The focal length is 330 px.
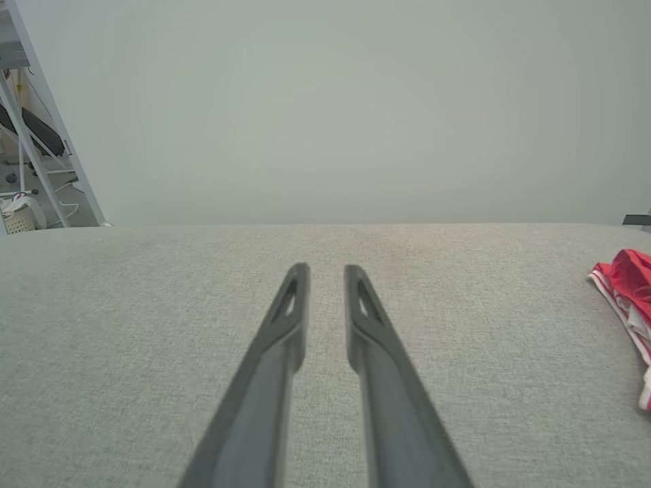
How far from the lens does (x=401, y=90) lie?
506 mm

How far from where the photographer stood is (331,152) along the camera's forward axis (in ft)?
1.833

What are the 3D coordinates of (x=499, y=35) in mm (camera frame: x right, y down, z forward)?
(243, -291, 463)

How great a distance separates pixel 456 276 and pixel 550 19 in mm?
404

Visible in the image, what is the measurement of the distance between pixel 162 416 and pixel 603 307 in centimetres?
35.0

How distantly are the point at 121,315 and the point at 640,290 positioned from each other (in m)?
0.442

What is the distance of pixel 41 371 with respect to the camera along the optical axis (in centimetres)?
24.8

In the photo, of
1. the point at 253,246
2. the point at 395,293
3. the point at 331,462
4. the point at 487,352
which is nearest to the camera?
the point at 331,462

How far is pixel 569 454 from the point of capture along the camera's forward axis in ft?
0.603

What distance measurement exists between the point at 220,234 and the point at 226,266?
0.089m

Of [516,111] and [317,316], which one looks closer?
[317,316]

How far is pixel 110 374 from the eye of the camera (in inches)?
9.56

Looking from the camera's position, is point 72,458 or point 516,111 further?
point 516,111

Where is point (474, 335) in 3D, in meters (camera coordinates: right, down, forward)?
(0.114, 0.070, 0.259)

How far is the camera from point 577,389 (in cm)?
21.7

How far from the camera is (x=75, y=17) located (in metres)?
0.498

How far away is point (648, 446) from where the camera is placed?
18.4cm

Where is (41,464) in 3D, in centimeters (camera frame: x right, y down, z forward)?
(-17.3, 13.5, 18.9)

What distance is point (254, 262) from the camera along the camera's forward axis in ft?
1.194

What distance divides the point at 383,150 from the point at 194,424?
0.470 metres

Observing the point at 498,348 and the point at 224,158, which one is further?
the point at 224,158

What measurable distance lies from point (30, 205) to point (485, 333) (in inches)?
62.32

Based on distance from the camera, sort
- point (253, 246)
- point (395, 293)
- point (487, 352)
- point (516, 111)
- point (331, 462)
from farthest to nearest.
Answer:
point (516, 111)
point (253, 246)
point (395, 293)
point (487, 352)
point (331, 462)
